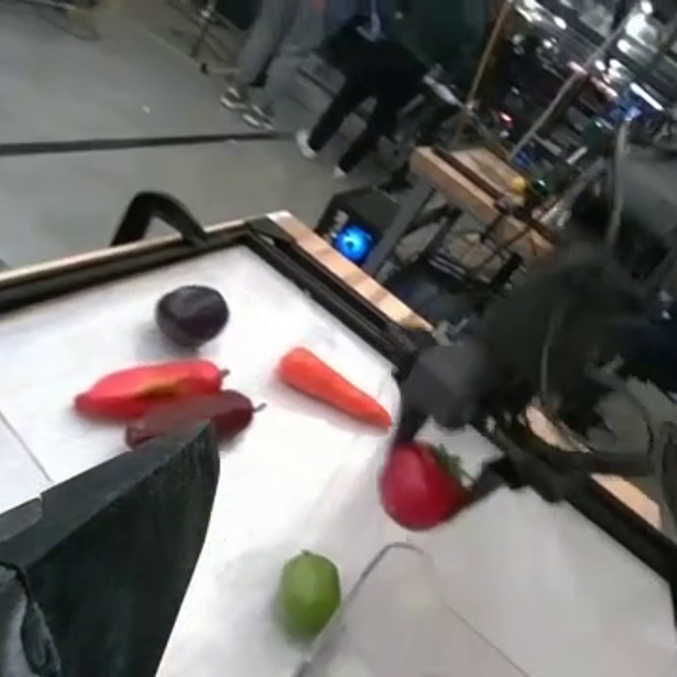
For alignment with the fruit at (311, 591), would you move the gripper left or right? Left.
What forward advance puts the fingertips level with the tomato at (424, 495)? 26.6 centimeters.
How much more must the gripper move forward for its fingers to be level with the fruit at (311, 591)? 24.7 centimeters.
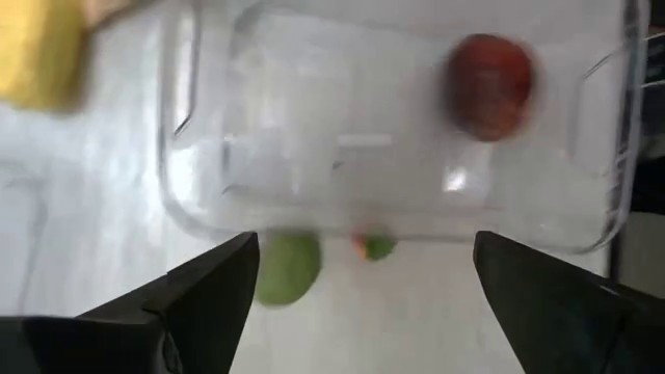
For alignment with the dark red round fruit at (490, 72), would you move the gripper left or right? Right.
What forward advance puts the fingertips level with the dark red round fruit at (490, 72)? 15.9 centimeters.
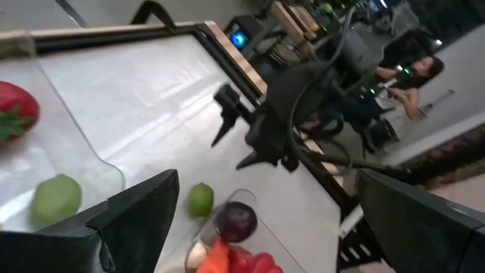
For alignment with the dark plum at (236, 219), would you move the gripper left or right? Left.
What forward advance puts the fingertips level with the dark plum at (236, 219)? 19.6 centimeters.
